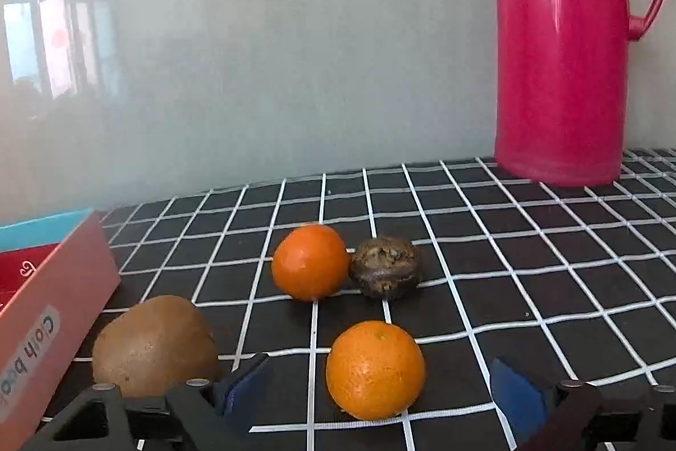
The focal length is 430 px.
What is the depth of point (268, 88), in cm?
40.6
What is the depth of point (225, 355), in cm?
20.8
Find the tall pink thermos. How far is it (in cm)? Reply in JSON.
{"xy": [563, 25], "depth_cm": 30.5}
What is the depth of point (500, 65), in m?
0.37
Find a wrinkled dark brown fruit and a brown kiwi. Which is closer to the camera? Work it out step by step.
Wrinkled dark brown fruit: pixel (387, 268), depth ≈ 23.3 cm
Brown kiwi: pixel (156, 347), depth ≈ 15.5 cm
Depths: 15.5 < 23.3
Closer: brown kiwi
